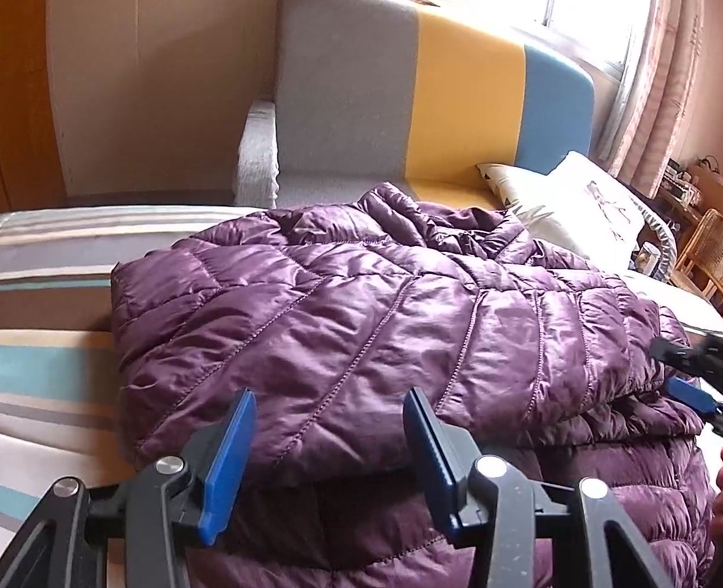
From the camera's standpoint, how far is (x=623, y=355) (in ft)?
0.589

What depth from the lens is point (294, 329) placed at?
6.03 inches

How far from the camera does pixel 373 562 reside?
11.4 centimetres

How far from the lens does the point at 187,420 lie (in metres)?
0.121

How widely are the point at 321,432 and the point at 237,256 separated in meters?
0.120

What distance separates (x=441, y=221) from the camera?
0.362 metres

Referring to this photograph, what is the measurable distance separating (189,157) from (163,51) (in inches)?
16.35

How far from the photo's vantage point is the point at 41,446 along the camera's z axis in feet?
0.425

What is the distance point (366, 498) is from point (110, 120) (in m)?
1.439

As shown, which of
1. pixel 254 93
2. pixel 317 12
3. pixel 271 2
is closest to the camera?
pixel 317 12

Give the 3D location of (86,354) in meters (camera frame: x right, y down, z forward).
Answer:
(-0.175, 0.037, 0.182)

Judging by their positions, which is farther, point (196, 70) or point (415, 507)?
point (196, 70)

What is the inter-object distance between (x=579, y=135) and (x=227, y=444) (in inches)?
55.42

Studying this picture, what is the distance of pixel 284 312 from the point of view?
0.535 feet

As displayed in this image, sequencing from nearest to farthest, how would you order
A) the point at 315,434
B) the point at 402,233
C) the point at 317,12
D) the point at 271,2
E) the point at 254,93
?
the point at 315,434 → the point at 402,233 → the point at 317,12 → the point at 271,2 → the point at 254,93

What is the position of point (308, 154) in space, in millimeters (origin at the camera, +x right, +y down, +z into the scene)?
(-134, -369, 905)

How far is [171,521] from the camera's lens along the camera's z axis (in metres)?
0.056

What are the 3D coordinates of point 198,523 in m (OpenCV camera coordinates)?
(-0.032, 0.047, 0.058)

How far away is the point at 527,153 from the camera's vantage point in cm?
103.1

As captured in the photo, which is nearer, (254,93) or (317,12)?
(317,12)

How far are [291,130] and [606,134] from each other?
54.26 inches

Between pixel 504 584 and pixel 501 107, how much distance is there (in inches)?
45.44

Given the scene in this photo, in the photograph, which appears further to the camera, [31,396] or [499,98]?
[499,98]
